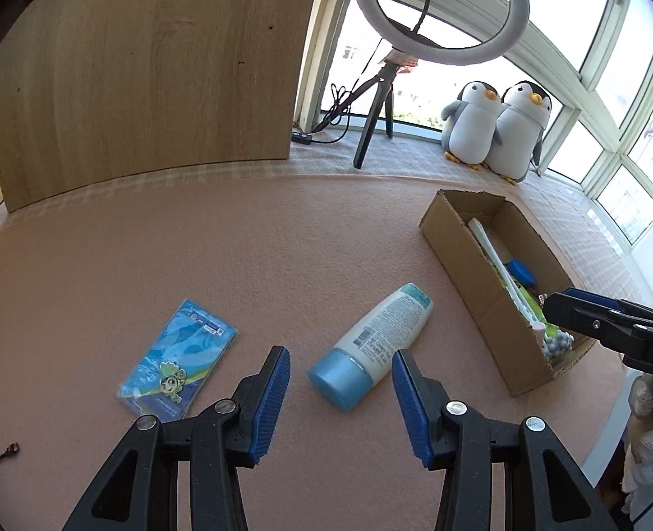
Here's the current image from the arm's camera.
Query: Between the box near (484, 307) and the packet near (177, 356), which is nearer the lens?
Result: packet
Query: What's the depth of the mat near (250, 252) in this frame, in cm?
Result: 27.3
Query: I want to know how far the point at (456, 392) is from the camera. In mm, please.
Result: 217
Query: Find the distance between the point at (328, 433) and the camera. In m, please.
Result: 0.179
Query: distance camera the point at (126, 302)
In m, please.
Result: 0.208
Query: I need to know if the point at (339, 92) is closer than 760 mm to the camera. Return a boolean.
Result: true
